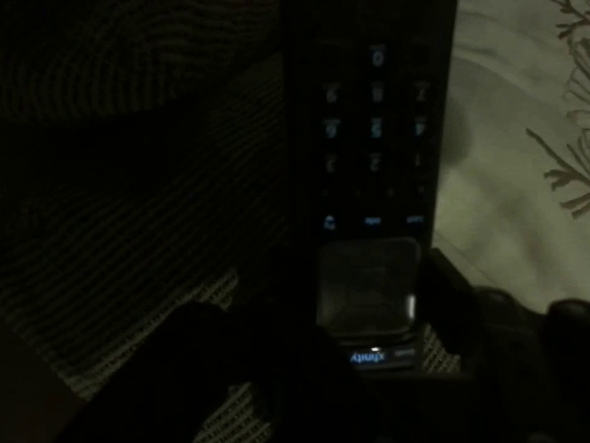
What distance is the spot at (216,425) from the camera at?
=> Roughly 21.1 cm
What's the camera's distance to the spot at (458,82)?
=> Roughly 23.4 cm
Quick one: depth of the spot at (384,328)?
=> Roughly 15.4 cm
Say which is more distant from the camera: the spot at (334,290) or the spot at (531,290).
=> The spot at (531,290)
